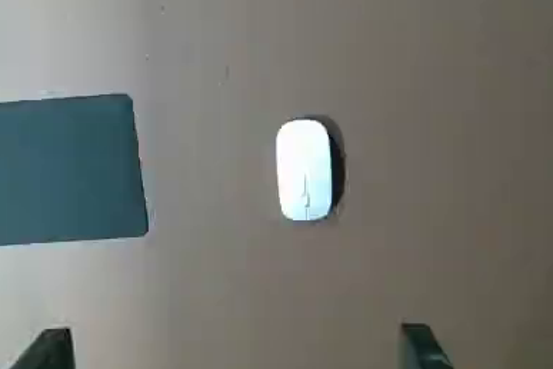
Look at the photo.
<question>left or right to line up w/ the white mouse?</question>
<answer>right</answer>
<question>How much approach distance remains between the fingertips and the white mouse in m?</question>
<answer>about 0.439 m</answer>
